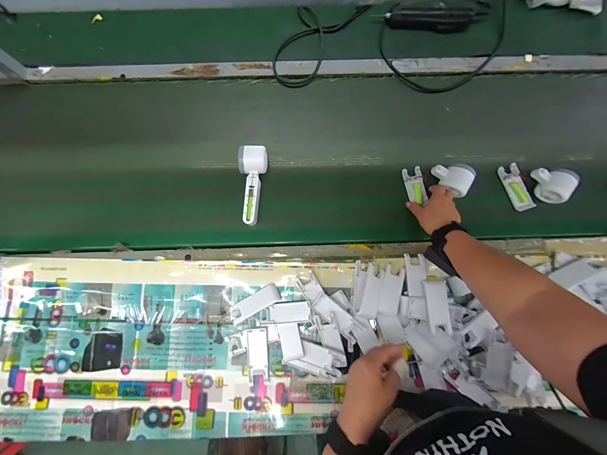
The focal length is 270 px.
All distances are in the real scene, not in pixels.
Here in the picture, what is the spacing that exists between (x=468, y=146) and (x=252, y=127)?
1.655 feet

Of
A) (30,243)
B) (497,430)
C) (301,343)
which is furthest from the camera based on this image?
(30,243)

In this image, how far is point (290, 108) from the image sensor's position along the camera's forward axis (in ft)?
2.00

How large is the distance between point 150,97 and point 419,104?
636 millimetres

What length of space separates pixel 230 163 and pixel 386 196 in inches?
14.55

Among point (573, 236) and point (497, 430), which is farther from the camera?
point (573, 236)

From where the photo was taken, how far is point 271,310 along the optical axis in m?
0.53

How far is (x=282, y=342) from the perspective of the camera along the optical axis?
51.3 cm

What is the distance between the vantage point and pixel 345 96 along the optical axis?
25.20 inches

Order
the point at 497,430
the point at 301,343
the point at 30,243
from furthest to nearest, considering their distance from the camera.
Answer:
the point at 30,243
the point at 301,343
the point at 497,430

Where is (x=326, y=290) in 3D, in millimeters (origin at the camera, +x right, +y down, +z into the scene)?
(48, 129, 551)

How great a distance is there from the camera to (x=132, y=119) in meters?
0.62

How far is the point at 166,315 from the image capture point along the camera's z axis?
54.2 centimetres

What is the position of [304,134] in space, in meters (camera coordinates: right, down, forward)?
(0.003, -0.213, 0.613)

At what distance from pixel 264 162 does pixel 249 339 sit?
0.36 metres

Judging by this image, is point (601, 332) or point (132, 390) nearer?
point (601, 332)

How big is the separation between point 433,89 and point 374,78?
14.0 centimetres

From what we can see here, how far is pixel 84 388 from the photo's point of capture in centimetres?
51.3

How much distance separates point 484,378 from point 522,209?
0.36 meters

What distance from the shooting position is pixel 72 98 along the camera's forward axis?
2.028 ft

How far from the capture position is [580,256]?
22.75 inches

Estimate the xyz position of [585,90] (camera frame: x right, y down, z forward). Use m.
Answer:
(0.765, -0.371, 0.727)

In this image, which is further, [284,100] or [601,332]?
[284,100]
